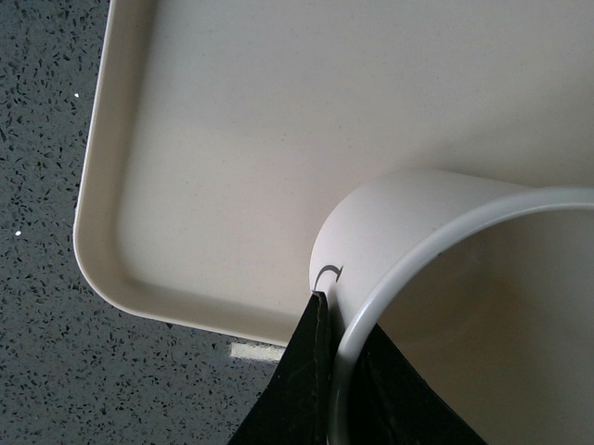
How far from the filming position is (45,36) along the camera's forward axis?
148 millimetres

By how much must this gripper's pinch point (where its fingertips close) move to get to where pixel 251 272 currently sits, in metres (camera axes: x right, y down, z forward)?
(-0.029, -0.001, 0.071)

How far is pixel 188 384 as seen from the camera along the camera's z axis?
0.183m

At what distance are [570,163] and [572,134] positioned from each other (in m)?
0.013

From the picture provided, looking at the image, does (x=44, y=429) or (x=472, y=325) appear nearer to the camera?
(x=472, y=325)

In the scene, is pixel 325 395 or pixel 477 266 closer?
pixel 325 395

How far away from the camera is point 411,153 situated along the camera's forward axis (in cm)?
16.7

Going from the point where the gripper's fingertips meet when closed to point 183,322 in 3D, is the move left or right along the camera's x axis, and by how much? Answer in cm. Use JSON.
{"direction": "left", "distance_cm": 5.9}

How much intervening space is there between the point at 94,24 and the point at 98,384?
16.2 centimetres

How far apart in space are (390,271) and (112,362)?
0.162m

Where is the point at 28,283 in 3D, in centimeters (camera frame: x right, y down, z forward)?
(-12.1, 2.5, 16.6)

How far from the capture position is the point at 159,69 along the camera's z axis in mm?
154

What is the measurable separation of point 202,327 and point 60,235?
0.247ft

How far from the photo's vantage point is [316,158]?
0.542 feet

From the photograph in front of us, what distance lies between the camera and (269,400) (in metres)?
0.063

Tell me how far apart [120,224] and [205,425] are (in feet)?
0.363

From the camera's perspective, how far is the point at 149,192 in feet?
0.534

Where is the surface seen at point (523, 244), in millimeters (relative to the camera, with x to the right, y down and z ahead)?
(87, 6, 141)

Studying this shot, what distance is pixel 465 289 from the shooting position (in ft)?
0.543

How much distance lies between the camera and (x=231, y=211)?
0.547 ft

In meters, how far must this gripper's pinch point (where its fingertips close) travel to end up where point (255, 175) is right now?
0.082

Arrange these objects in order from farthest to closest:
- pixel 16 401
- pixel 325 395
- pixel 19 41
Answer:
pixel 16 401 > pixel 19 41 > pixel 325 395

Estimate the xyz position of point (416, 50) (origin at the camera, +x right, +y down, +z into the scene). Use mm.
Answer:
(52, -77, 159)

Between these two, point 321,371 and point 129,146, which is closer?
point 321,371

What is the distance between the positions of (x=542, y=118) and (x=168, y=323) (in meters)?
0.199

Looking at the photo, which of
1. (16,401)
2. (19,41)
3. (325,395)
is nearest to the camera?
(325,395)

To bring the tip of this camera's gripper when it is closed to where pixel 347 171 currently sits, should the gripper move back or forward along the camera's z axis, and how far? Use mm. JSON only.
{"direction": "forward", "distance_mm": 65}
